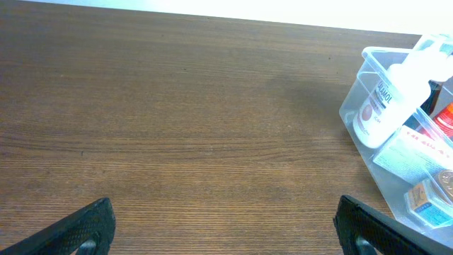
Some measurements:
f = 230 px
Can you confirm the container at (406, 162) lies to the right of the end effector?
Yes.
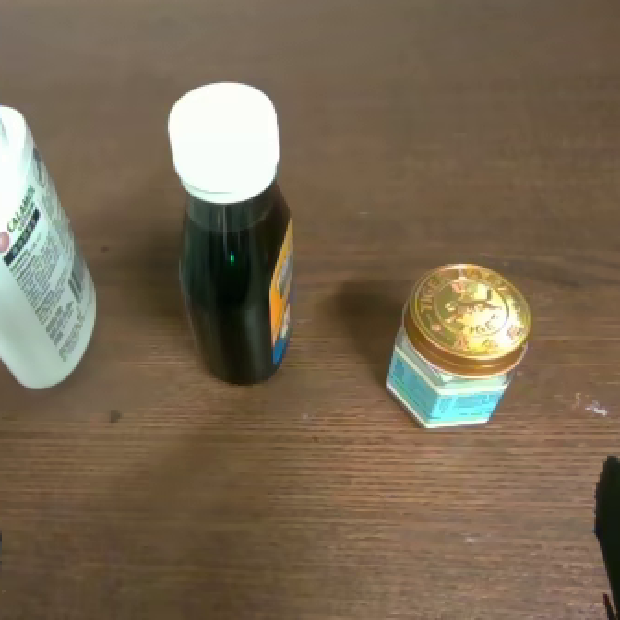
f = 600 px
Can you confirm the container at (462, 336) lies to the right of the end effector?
Yes.
